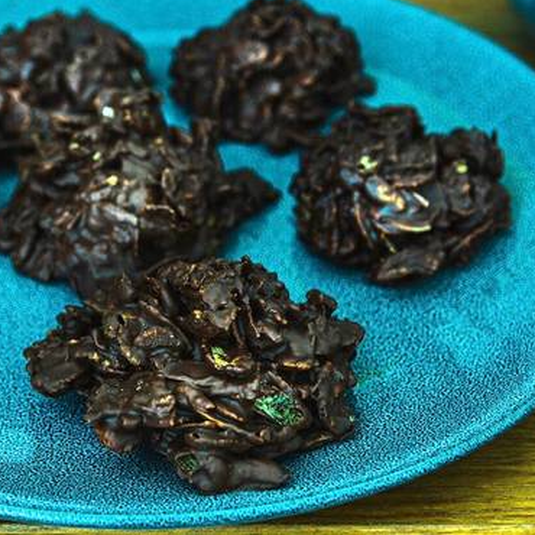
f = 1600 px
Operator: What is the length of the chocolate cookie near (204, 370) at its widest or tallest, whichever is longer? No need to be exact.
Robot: 8 centimetres
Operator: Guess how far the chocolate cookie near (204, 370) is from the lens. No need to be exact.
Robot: 39 centimetres
